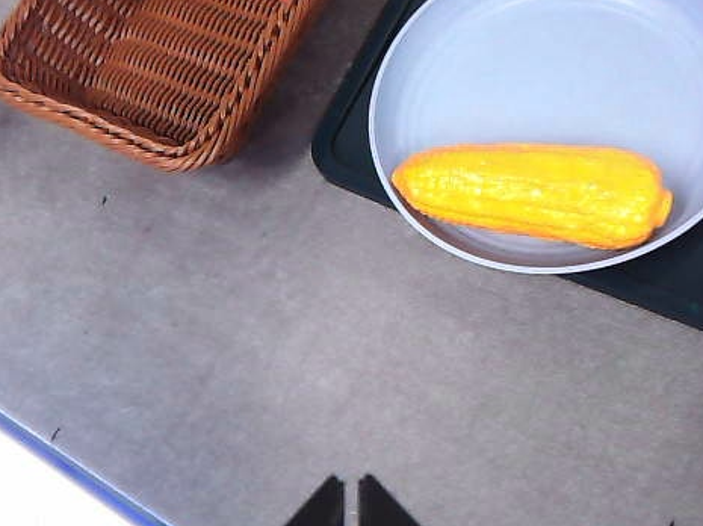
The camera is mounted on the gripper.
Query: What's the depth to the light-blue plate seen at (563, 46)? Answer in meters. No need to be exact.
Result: 0.40 meters
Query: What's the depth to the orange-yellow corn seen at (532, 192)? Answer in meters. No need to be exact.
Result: 0.33 meters
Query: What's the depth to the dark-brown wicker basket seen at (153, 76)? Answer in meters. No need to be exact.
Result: 0.47 meters
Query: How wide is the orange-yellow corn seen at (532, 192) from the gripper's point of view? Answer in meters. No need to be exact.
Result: 0.05 meters
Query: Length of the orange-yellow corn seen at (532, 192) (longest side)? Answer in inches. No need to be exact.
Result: 5 inches
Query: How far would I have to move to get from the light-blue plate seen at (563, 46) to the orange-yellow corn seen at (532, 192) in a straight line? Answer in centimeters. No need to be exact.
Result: 12 centimeters
